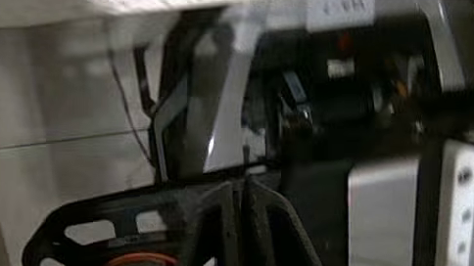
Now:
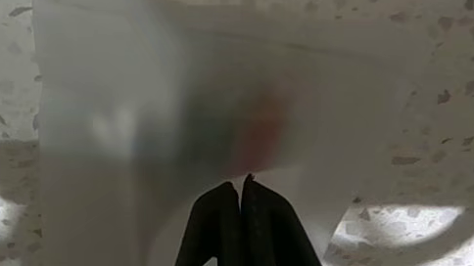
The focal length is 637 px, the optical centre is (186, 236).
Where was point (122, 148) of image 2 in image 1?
out of view
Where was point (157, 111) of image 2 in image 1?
out of view
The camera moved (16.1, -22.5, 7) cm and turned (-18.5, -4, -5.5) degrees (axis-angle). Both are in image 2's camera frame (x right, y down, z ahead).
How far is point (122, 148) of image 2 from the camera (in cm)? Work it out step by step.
Match in image 1: out of view, so can't triangulate
Depth ≈ 12.8 cm
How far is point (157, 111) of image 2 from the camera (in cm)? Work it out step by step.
Match in image 1: out of view, so can't triangulate
Depth ≈ 12.1 cm
